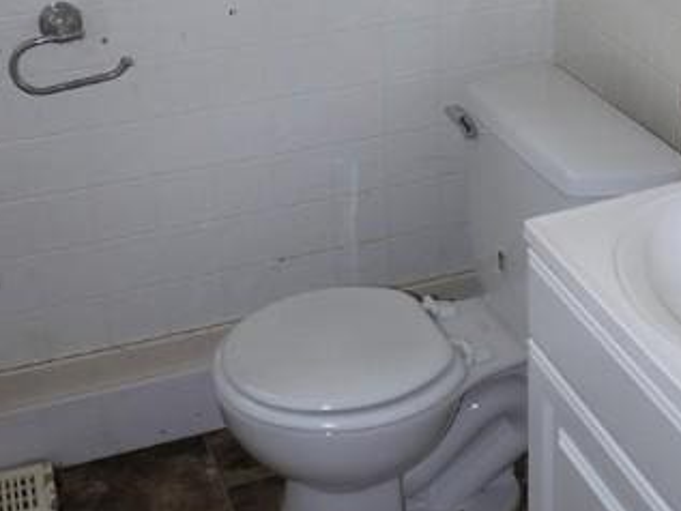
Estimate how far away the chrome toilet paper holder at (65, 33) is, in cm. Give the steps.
Endpoints: (42, 8), (119, 80)
Actual size ≈ 16.9 cm
Size in the image = sqrt((119 - 42)^2 + (80 - 8)^2) = 105 px
Focal length ≈ 1390 px
Depth = focal length * actual size / size in the image = 1390 * 16.9 / 105 = 223.7 cm
